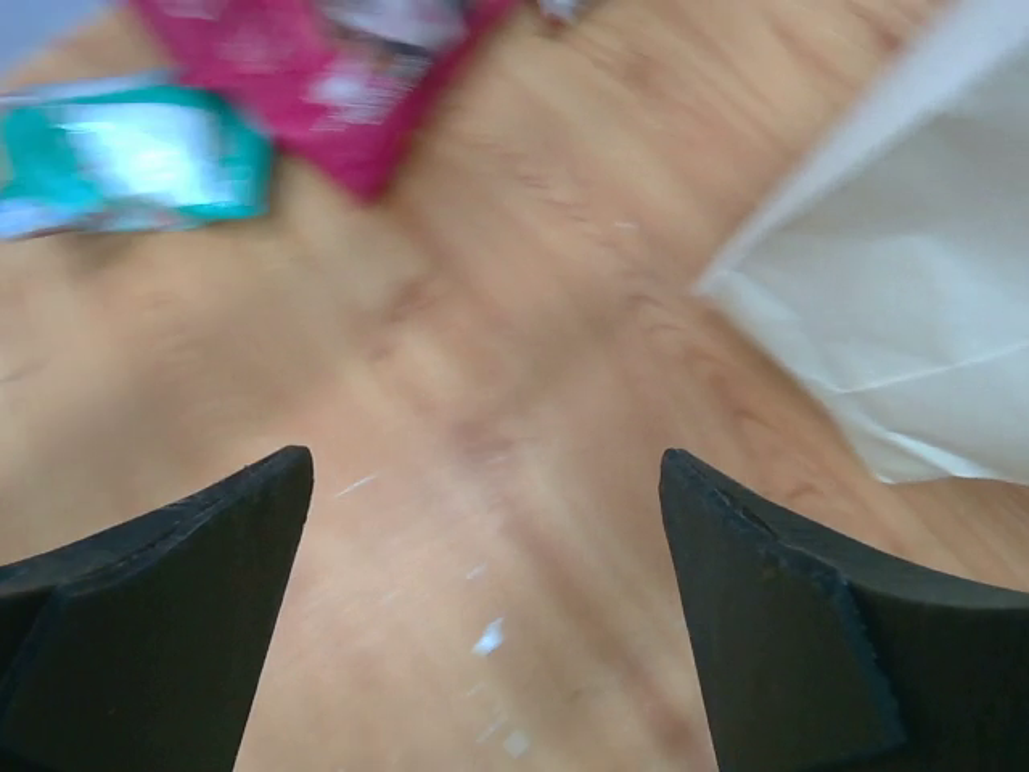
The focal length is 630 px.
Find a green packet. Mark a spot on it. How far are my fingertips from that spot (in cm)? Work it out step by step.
Where the fingertips would meet: pixel (482, 464), depth ≈ 14.9 cm
Green packet: pixel (145, 151), depth ≈ 32.8 cm
Ahead = object depth - fingertip depth = 32.8 - 14.9 = 17.9 cm
Right of the fingertips ≈ -18.6 cm
Down from the fingertips ≈ -14.1 cm
Total distance = √(ahead² + right² + down²) = √(17.9² + (-18.6)² + (-14.1)²) = 29.4 cm
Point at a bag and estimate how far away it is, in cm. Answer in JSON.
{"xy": [877, 277], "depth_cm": 16.9}
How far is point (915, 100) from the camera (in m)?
0.128
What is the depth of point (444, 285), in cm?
32.3
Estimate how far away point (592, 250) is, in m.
0.316
